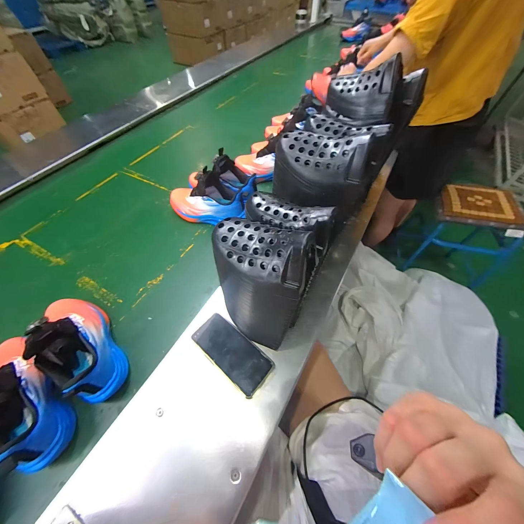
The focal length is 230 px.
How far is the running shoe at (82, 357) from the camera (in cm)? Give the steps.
Edges: (44, 311), (123, 385)
Actual span across the line of sight ≈ 19.3 cm
Span in the image = √((123 − 44)² + (385 − 311)²) = 108 px
Distance from the camera = focal length × actual span / span in the image = 230 × 19.3 / 108 = 41.1 cm
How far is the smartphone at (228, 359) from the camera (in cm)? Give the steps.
Edges: (205, 322), (262, 382)
Actual span across the line of sight ≈ 15.6 cm
Span in the image = √((262 − 205)² + (382 − 322)²) = 83 px
Distance from the camera = focal length × actual span / span in the image = 230 × 15.6 / 83 = 43.2 cm
